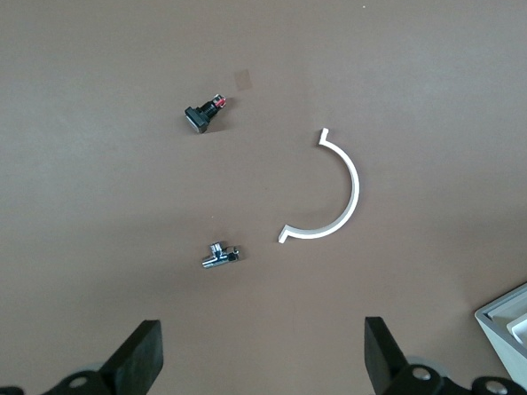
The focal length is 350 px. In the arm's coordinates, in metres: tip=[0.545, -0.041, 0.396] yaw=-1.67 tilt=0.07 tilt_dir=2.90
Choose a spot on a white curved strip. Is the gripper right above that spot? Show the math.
White curved strip: pixel (290, 232)
Going straight down, the gripper lands at: (282, 196)
Error right in the picture ≈ 0.012 m
Error up in the picture ≈ -0.055 m
Picture right, in the arm's axes = (cos(yaw), sin(yaw)) = (cos(-1.67), sin(-1.67)) = (-0.099, -0.995)
Picture up, in the arm's axes = (-sin(yaw), cos(yaw)) = (0.995, -0.099)
Move = error right × picture right + error up × picture up = 0.012 × (-0.099, -0.995) + (-0.055) × (0.995, -0.099) = (-0.056, -0.006) m
Goal = tip + move = (0.545, -0.041) + (-0.056, -0.006) = (0.489, -0.047) m
Length of the move = √((-0.056)² + (-0.006)²) = 0.056 m
Lined up (within 0.02 m)? 0.056 ≥ 0.02, so no
